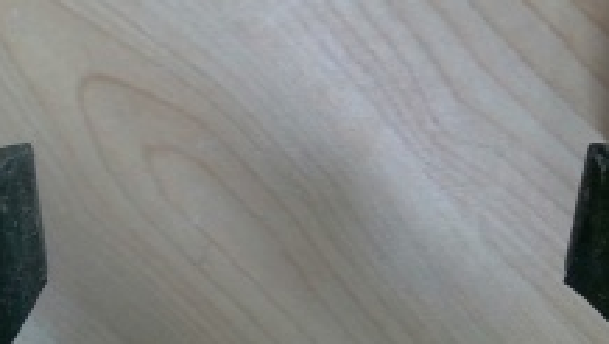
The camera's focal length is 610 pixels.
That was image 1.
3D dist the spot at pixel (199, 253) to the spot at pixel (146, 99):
3.8 cm
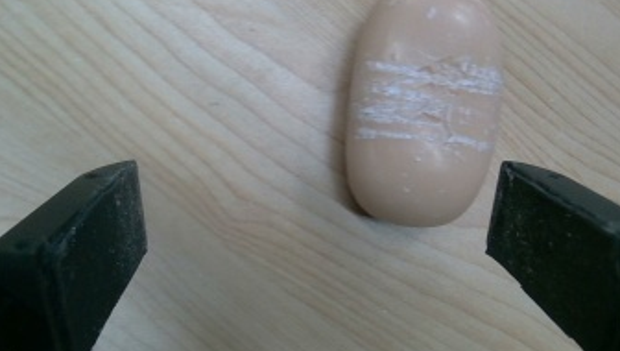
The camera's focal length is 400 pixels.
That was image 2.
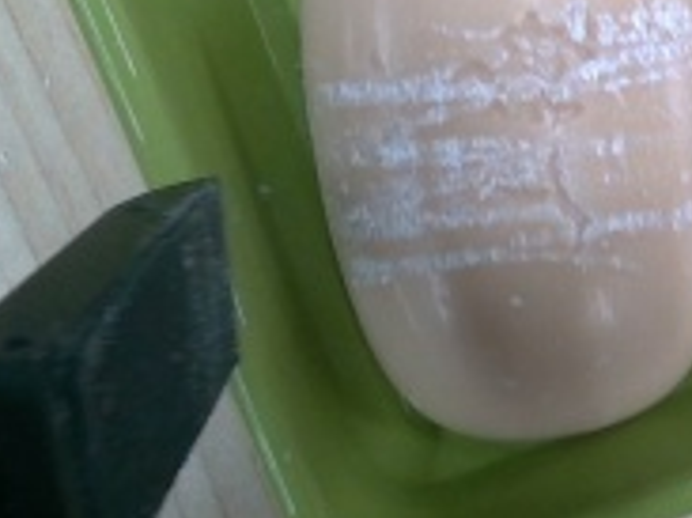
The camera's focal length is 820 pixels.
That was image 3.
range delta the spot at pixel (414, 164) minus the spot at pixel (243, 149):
-2.6 cm
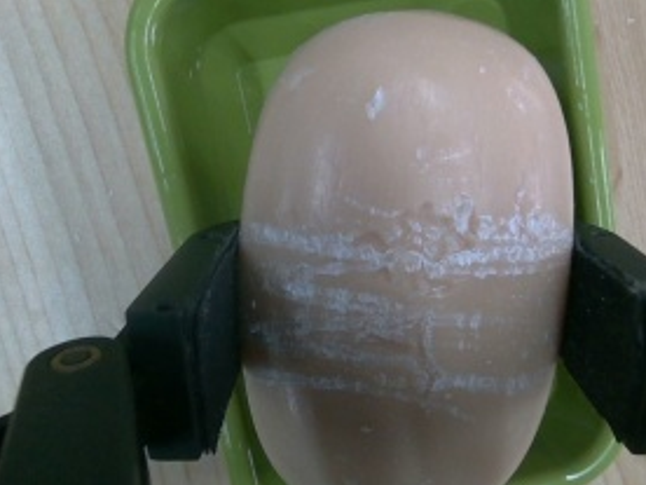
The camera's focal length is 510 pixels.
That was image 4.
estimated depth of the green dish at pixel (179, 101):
11.0 cm
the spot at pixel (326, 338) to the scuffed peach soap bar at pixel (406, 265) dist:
1.5 cm
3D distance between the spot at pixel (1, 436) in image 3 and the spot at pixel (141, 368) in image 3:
1.2 cm
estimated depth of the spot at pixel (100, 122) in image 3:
14.5 cm
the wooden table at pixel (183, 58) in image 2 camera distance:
15.3 cm
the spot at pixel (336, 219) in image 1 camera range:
14.9 cm
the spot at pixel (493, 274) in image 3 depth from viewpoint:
11.0 cm
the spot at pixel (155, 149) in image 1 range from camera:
13.9 cm
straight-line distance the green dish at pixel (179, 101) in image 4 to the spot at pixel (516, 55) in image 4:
6.9 cm
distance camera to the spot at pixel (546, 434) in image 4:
12.2 cm
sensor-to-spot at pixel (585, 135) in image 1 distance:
16.0 cm
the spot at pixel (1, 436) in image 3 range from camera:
7.0 cm
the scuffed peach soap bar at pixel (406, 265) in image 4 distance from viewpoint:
6.8 cm
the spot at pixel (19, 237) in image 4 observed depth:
13.9 cm
